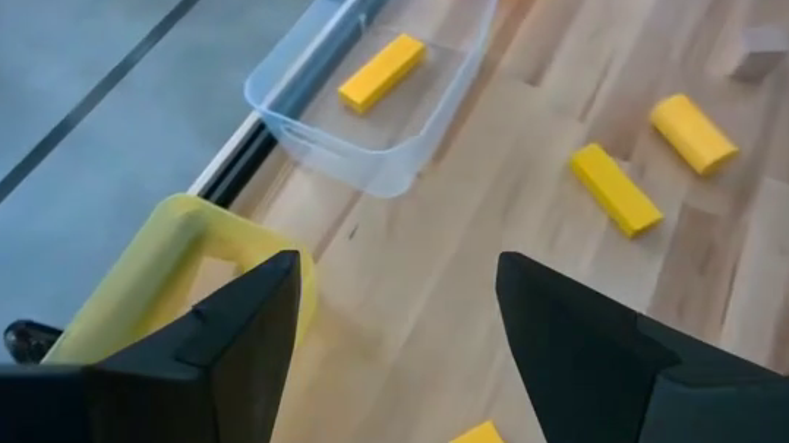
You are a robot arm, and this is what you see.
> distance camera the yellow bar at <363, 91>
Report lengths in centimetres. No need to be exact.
43cm or so.
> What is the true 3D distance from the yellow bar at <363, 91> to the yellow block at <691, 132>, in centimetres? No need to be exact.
About 26cm.
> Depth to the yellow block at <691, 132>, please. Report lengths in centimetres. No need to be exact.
Approximately 36cm.
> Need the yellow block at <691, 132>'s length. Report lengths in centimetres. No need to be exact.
Maybe 6cm.
